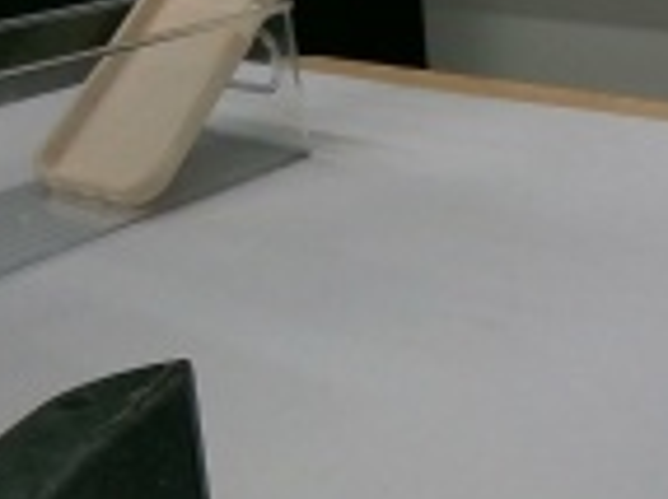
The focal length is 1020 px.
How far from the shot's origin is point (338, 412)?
29.6 centimetres

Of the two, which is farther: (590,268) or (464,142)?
(464,142)

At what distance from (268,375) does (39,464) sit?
24.7cm

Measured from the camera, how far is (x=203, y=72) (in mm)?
470

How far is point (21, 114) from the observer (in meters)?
0.425

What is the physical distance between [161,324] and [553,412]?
0.150m

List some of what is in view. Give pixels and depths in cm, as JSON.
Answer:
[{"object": "beige phone case", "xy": [184, 53], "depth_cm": 46.7}]

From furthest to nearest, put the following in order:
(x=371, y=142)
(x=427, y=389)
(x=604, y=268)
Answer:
1. (x=371, y=142)
2. (x=604, y=268)
3. (x=427, y=389)

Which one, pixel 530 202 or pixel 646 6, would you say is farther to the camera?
pixel 646 6

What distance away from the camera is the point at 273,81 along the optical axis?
498 millimetres

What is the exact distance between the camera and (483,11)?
1851mm

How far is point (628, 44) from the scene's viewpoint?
165.1 cm

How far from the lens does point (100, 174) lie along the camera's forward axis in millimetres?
450

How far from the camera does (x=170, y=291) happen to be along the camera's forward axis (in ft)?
1.287

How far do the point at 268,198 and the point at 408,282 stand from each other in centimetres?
12.1

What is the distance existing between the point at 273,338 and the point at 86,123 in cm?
14.6

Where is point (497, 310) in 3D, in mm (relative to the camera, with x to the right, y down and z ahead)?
(54, 20, 337)

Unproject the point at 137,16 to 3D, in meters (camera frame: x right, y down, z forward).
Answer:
(-0.089, -0.111, 0.535)
